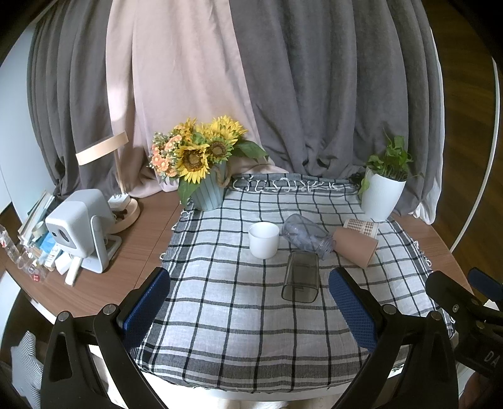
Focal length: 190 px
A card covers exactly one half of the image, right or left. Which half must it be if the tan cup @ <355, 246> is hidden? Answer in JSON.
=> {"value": "right"}
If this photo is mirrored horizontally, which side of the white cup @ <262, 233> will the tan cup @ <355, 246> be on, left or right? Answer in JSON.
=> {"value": "left"}
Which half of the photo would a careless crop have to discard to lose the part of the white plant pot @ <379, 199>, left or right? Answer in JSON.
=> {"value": "right"}
